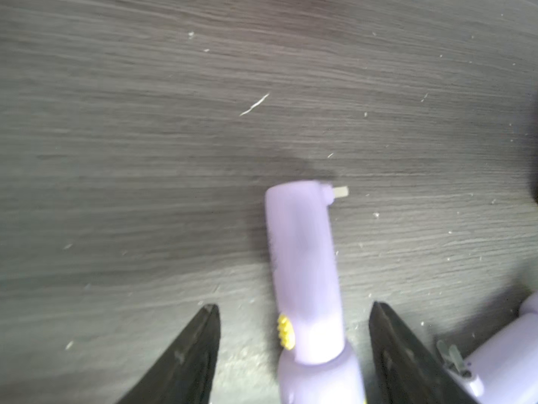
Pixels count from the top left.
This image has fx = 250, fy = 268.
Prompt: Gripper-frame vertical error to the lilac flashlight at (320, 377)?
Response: The TCP, moving up or down in the tool frame to center on the lilac flashlight at (320, 377), needs to go 4.7cm down.

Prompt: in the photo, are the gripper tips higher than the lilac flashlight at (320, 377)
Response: Yes.

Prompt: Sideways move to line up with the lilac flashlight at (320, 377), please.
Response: The lateral move that lines the hand up with the lilac flashlight at (320, 377) is 1.4cm to the right.

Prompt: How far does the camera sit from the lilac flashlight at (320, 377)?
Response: The lilac flashlight at (320, 377) appears at a camera distance of 12.1cm.

